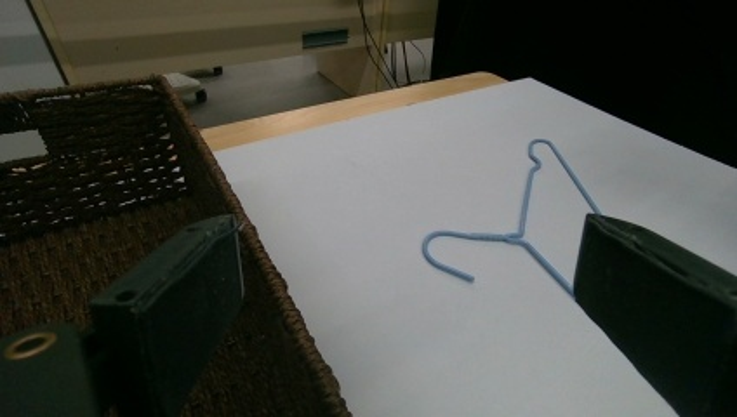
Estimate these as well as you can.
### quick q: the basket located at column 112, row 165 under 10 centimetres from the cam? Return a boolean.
False

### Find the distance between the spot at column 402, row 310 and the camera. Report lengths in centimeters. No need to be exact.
Roughly 29 centimetres.

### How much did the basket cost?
Can't tell from the photo

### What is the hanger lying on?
A white surface on a table

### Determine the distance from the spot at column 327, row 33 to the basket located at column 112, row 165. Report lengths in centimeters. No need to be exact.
Just about 140 centimetres.

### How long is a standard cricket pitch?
22 yards, about 20 metres

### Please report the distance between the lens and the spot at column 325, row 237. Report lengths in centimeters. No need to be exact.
The depth is 35 centimetres.

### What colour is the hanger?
Light blue

